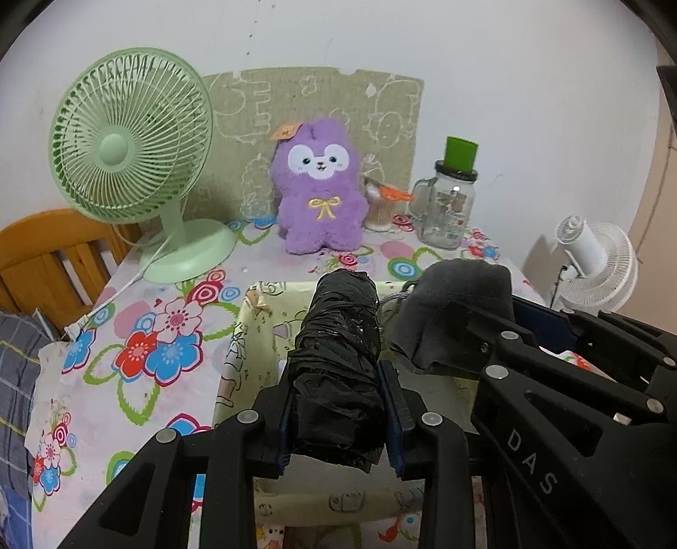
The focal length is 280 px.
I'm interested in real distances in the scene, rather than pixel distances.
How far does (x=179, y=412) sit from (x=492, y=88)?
28.04 inches

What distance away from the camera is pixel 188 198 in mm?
455

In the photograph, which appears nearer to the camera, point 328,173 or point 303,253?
point 328,173

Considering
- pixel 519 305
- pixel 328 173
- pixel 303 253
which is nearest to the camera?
pixel 519 305

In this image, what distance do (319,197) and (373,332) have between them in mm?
286

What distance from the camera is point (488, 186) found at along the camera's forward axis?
0.533 m

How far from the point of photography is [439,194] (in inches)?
15.79

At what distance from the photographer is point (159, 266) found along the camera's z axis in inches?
13.52

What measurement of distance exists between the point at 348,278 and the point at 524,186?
0.636m

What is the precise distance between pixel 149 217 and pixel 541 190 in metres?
0.822

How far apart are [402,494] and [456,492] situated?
67 mm

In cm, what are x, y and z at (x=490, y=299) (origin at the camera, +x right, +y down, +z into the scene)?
(7.7, 1.2, 12.5)

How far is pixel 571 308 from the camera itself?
1.758 feet

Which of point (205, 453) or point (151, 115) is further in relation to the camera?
point (151, 115)

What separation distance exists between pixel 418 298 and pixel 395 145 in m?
0.416

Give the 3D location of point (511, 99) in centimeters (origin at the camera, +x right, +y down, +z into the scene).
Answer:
(36.3, -38.2, 40.8)

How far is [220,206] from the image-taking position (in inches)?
18.95

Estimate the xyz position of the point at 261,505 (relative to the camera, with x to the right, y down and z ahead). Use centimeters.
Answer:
(-3.2, 9.6, 8.1)

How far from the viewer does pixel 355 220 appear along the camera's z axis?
404 millimetres

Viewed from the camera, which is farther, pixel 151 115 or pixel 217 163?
pixel 217 163

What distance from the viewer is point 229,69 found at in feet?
1.093

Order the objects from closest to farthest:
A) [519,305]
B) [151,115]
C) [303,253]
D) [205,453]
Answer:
[205,453]
[519,305]
[151,115]
[303,253]

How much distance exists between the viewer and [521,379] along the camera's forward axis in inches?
2.32
